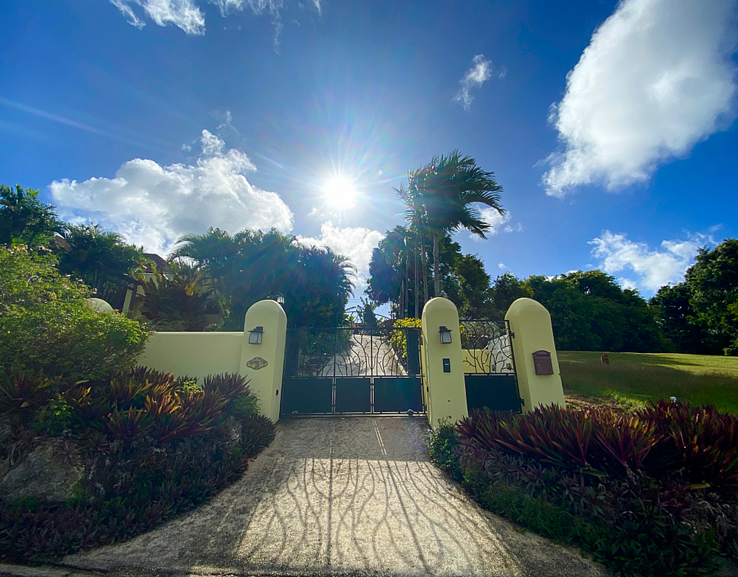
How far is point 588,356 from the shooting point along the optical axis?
609 inches

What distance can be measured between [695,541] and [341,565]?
10.7 ft

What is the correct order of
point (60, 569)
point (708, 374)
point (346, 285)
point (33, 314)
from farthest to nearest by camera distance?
point (346, 285), point (708, 374), point (33, 314), point (60, 569)

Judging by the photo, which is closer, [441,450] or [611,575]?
[611,575]

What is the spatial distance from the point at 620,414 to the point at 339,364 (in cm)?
534

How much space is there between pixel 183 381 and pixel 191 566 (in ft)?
10.9

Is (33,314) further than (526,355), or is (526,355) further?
(526,355)

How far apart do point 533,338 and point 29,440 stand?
781 centimetres

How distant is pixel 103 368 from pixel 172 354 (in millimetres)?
1627

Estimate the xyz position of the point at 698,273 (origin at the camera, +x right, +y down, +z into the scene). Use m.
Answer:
(23.77, -1.07, 21.25)

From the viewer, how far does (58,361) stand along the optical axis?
427 centimetres

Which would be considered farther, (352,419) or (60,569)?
(352,419)

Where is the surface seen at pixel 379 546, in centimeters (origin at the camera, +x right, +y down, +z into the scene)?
(10, 254, 291)

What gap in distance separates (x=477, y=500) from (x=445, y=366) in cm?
240

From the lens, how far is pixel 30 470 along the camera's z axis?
3381mm

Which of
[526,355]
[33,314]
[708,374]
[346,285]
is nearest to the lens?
[33,314]

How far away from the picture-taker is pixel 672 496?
2955 mm

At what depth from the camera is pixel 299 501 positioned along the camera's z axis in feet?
12.0

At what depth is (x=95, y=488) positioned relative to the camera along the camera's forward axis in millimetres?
3408

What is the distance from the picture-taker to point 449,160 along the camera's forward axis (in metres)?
12.2

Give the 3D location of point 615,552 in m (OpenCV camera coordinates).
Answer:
(2.29, 2.45, 2.74)

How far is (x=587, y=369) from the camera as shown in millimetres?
10984

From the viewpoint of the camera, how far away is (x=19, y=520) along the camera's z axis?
298 centimetres
